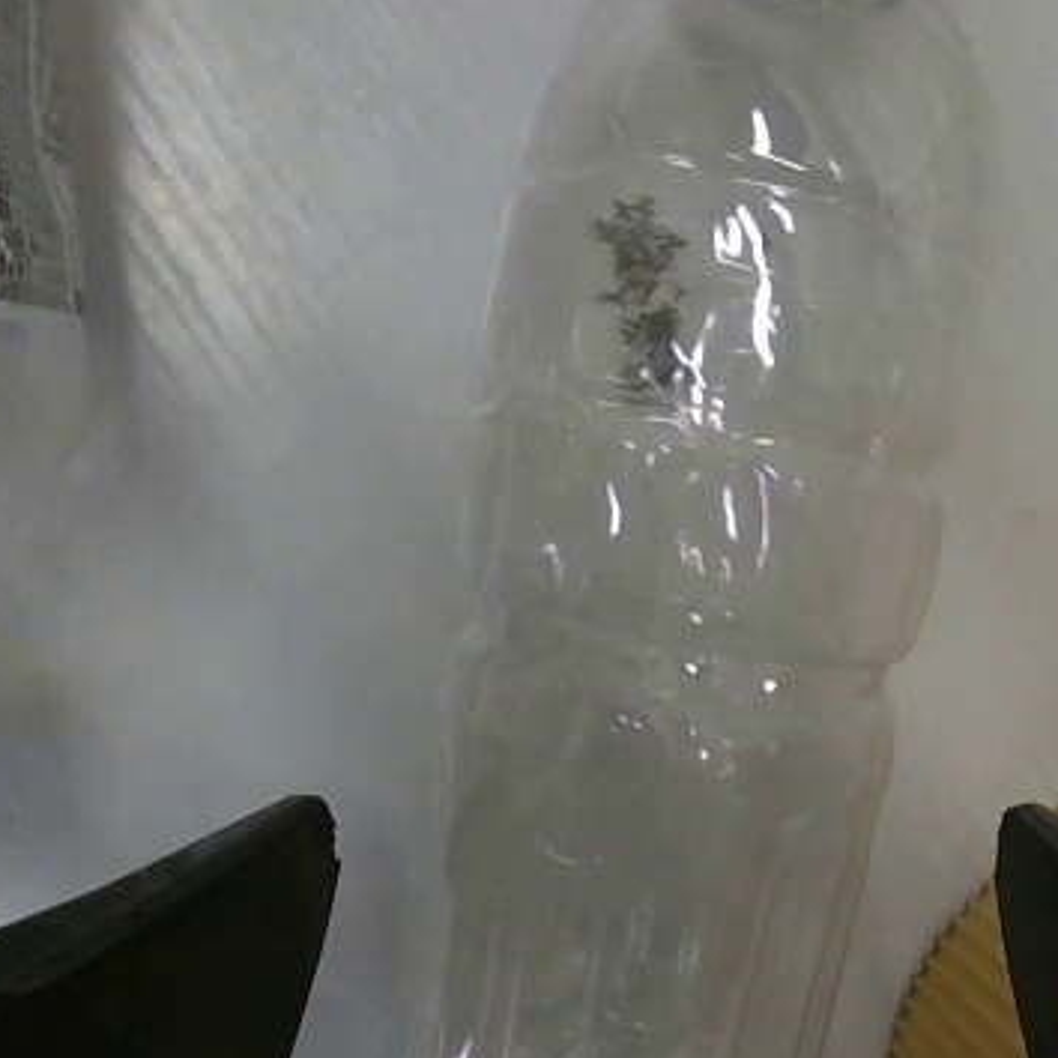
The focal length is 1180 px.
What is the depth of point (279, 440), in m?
0.171
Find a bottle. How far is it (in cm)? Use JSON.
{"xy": [733, 297], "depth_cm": 18.8}
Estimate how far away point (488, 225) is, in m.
0.174
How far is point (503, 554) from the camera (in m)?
0.183
